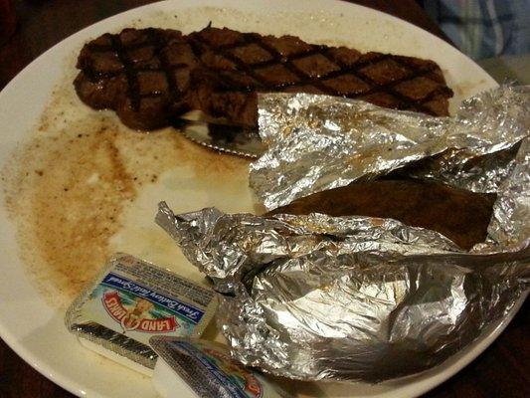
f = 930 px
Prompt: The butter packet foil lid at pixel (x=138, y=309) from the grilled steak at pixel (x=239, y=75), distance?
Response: 14.3 cm.

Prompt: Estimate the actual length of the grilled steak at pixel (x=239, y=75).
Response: 18.2 cm.

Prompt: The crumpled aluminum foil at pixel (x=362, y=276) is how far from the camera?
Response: 33.5 cm.

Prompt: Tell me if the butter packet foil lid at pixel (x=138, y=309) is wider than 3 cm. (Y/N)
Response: Y.

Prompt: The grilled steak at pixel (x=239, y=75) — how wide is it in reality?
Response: 4.4 cm.

